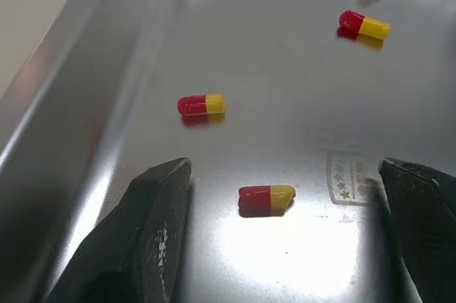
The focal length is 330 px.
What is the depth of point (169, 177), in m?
0.08
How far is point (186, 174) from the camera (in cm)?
10.1
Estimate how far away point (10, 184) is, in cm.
7.8
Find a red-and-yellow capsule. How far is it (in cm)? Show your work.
Location: (211, 103)
Edges: (177, 106), (224, 103)
Apparent span = √((224 − 177)² + (106 − 103)²) = 47 px
Actual span ≈ 1.7 cm
Distance = focal length × actual span / apparent span = 330 × 1.7 / 47 = 11.9 cm
